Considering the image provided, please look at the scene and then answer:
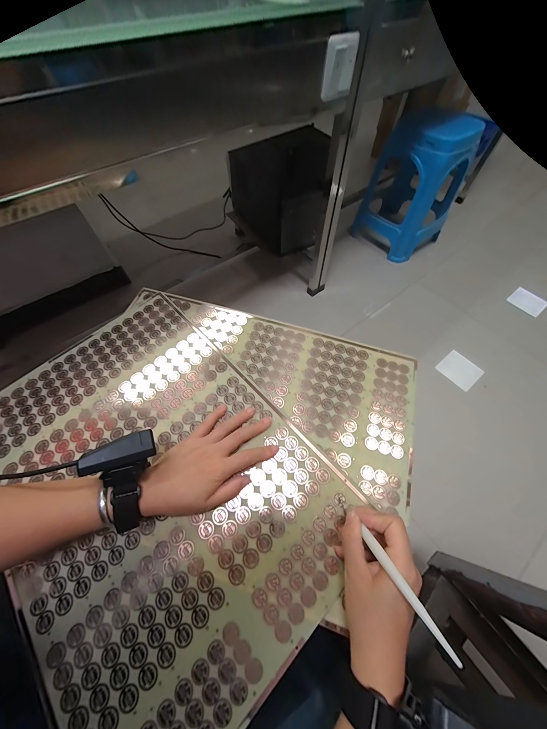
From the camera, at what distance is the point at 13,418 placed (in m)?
0.362

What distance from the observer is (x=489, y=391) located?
37.68 inches

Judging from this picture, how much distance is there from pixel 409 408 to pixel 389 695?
0.922 ft

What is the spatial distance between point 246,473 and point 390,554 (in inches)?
6.65

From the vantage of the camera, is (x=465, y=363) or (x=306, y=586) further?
(x=465, y=363)

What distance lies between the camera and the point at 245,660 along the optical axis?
24.0 cm

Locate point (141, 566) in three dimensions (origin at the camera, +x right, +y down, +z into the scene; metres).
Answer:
(-0.149, 0.227, 0.276)

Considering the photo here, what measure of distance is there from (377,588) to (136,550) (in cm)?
25.9

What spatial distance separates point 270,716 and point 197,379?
37.6 centimetres

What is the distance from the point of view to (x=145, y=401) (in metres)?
0.372

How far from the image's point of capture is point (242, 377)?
384mm

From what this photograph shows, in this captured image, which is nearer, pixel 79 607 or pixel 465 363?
pixel 79 607

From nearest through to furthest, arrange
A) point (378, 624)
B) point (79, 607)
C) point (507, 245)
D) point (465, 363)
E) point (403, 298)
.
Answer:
point (378, 624)
point (79, 607)
point (465, 363)
point (403, 298)
point (507, 245)

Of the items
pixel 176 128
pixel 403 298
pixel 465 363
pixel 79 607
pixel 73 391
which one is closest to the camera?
pixel 79 607

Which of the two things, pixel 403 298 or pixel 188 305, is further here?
pixel 403 298

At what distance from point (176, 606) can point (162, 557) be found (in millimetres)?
48

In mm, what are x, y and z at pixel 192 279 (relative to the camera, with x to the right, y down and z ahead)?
(-330, -349, 1008)

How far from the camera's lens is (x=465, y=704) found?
0.263 metres

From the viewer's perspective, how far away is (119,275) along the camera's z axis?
1.049 m

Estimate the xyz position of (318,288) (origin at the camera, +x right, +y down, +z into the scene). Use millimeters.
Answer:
(202, -340, 1102)

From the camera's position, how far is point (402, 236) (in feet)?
3.729

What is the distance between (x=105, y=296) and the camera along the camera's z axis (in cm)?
108.4

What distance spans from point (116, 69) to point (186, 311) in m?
0.357
